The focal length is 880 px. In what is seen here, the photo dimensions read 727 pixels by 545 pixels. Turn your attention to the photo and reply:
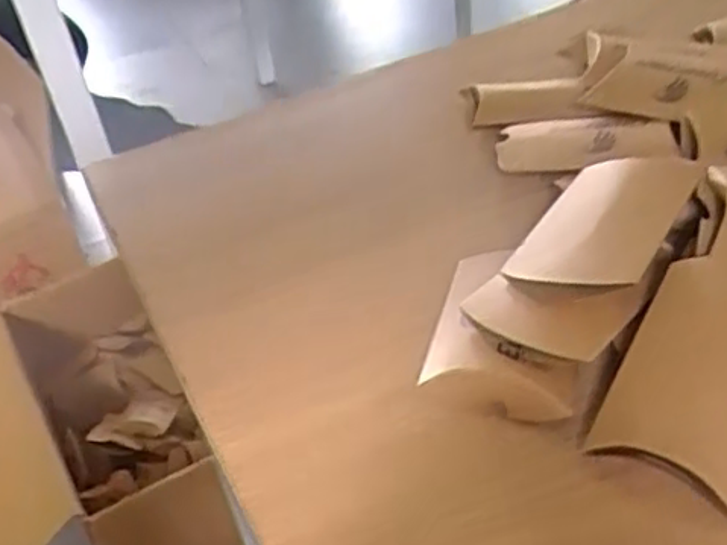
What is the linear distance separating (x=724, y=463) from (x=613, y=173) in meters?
0.137

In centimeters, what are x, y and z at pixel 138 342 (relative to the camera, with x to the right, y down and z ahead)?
(-28.0, 8.7, 109.6)

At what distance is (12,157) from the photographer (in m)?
1.205

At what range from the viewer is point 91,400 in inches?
41.33

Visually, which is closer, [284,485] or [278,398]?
[284,485]

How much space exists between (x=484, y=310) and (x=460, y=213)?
0.110 metres

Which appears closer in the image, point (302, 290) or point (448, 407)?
point (448, 407)

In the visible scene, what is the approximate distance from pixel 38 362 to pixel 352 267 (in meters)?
0.805

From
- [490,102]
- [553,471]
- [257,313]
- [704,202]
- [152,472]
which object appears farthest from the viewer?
[152,472]

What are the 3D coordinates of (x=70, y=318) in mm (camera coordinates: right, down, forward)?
(-379, 59, 1141)

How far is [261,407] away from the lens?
349 millimetres

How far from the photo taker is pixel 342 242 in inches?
16.91

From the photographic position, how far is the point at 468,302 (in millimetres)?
349

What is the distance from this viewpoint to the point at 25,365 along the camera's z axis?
109.9 cm

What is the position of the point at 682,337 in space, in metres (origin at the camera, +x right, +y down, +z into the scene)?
(0.111, 0.023, 0.303)

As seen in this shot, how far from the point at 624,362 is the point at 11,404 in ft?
3.155

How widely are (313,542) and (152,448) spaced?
0.673m

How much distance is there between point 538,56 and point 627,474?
0.990 ft

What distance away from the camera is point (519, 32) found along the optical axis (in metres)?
0.525

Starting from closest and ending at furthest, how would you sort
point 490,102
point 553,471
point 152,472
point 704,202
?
point 553,471 < point 704,202 < point 490,102 < point 152,472

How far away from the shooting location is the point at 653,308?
1.050 feet

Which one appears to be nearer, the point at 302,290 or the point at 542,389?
the point at 542,389

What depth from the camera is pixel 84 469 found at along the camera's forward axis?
3.075 feet
